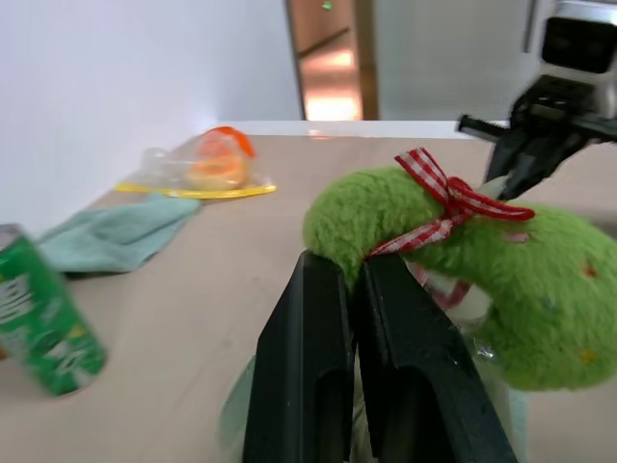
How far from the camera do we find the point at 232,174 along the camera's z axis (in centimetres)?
56.3

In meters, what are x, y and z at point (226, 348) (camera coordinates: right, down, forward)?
(-0.072, 0.101, 0.326)

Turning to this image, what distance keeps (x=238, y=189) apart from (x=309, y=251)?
19.62 inches

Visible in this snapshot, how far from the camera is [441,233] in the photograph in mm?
91

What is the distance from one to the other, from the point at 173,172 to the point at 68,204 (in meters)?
0.199

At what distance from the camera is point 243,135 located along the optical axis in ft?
2.174

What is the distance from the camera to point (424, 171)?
9.5 cm

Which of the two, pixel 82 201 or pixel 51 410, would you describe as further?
pixel 82 201

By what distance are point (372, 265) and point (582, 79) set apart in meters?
0.253

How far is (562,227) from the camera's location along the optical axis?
0.090m

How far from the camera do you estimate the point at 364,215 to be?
0.284 feet

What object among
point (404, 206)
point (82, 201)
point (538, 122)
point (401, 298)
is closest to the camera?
point (401, 298)

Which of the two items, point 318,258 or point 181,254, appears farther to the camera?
point 181,254

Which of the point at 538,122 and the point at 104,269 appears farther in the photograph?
the point at 104,269

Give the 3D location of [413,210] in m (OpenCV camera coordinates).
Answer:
(0.025, -0.005, 0.091)

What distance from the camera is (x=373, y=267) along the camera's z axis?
7.8cm

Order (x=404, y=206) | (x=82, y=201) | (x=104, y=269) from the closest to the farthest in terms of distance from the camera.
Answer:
(x=404, y=206) < (x=104, y=269) < (x=82, y=201)

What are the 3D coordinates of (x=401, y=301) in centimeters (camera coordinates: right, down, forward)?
(1.7, 1.3, 7.0)

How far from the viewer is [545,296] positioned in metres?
0.084

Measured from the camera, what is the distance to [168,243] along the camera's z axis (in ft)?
1.595

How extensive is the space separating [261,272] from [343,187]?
0.329 m

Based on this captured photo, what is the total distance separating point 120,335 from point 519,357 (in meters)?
0.362
